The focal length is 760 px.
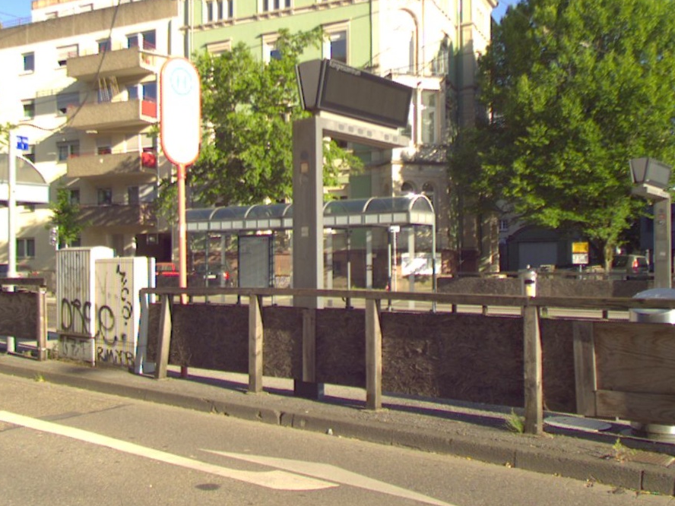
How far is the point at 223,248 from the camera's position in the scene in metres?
39.3

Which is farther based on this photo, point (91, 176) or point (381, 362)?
point (91, 176)

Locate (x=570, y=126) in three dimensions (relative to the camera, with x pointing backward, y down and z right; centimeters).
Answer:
(-2989, -472, 883)

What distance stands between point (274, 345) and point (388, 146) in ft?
8.74

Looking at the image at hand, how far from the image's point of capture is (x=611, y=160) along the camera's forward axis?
105 feet

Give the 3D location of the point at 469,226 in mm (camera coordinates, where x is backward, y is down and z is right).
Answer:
(-41007, -1379, 6883)

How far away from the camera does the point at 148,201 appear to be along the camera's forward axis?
41.2 metres

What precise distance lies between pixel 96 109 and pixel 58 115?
4773mm

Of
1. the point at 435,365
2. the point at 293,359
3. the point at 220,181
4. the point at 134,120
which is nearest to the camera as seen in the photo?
the point at 435,365

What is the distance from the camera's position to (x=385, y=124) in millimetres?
8337

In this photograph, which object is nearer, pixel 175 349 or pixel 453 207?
pixel 175 349

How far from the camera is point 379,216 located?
19.2 meters

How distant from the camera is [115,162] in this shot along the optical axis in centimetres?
4009

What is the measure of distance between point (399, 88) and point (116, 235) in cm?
3616

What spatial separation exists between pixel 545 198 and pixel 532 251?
808 inches

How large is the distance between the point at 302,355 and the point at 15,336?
5029mm

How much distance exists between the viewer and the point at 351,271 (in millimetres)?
36372

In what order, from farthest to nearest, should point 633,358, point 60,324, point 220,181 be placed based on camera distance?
point 220,181
point 60,324
point 633,358

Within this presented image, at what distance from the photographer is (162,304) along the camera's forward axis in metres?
8.40

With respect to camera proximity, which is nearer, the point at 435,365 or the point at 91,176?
the point at 435,365

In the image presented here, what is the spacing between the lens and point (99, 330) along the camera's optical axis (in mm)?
9052

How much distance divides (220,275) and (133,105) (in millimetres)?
13182

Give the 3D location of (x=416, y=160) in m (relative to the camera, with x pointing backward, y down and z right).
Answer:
(-35.12, -4.10, 3.53)
